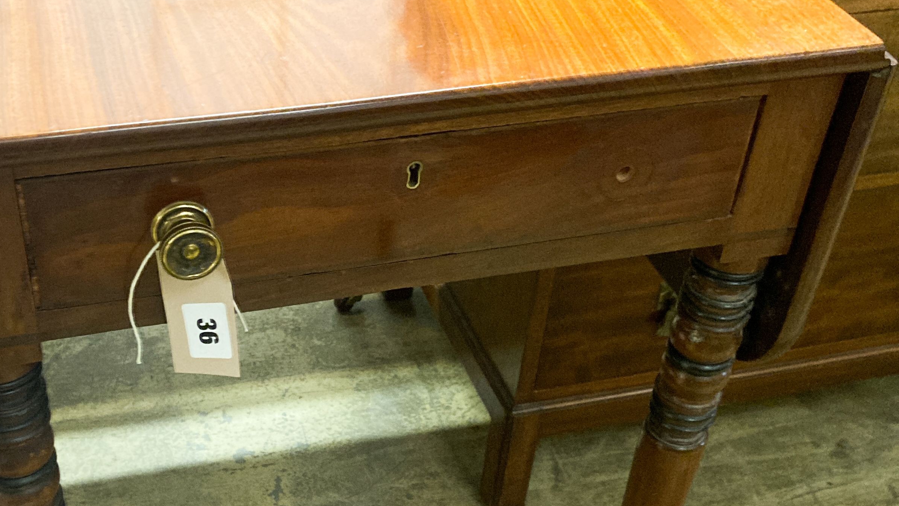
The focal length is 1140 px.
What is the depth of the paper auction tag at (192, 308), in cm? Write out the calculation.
Edge pixels: (219, 263), (237, 377)
Physical size ≈ 8.0 cm
Size in pixels = sqrt((237 - 219)^2 + (377 - 263)^2) = 115 px
Depth = focal length * physical size / size in pixels = 1140 * 8.0 / 115 = 79.3 cm
